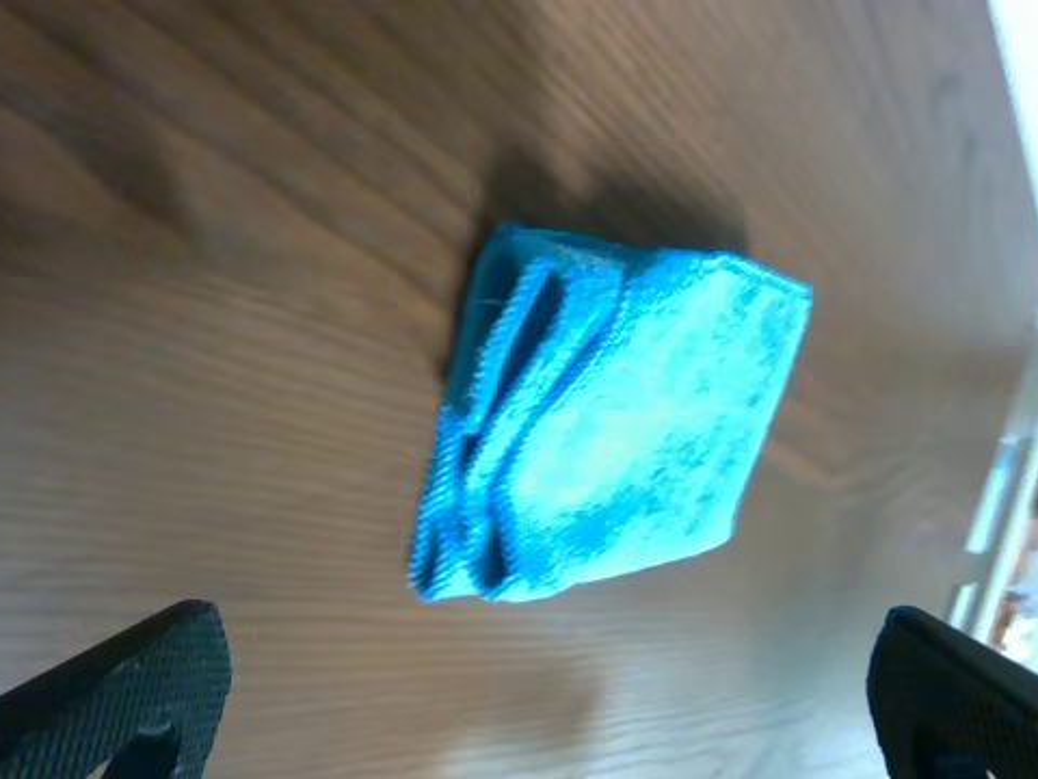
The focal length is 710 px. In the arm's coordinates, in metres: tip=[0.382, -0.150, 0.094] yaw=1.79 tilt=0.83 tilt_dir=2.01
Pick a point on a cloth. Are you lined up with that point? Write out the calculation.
Cloth: pixel (626, 347)
Going straight down, the gripper lands at: (207, 441)
Offset right in the image ≈ 0.098 m
Offset up in the image ≈ 0.015 m
Image right, in the arm's axes = (cos(yaw), sin(yaw)) = (cos(1.79), sin(1.79)) = (-0.217, 0.976)
Image up, in the arm's axes = (-sin(yaw), cos(yaw)) = (-0.976, -0.217)
Move = offset right × image right + offset up × image up = 0.098 × (-0.217, 0.976) + 0.015 × (-0.976, -0.217) = (-0.036, 0.092) m
Target = tip + move = (0.382, -0.150) + (-0.036, 0.092) = (0.346, -0.058) m
Distance to move = √((-0.036)² + 0.092²) = 0.099 m
Lined up (within 0.02 m)? 0.099 ≥ 0.02, so no
